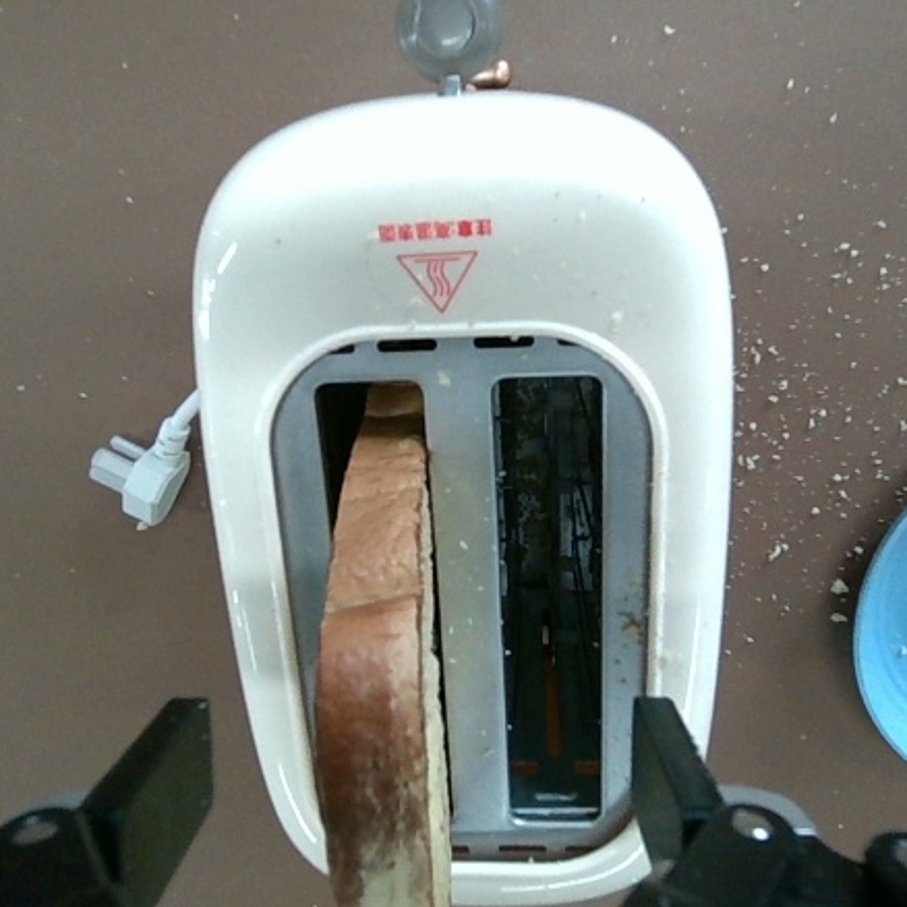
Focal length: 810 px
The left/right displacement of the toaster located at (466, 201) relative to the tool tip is 0.9 cm to the right.
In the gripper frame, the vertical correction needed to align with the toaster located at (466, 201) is 10.7 cm up.
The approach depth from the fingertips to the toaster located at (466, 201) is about 1.1 cm.
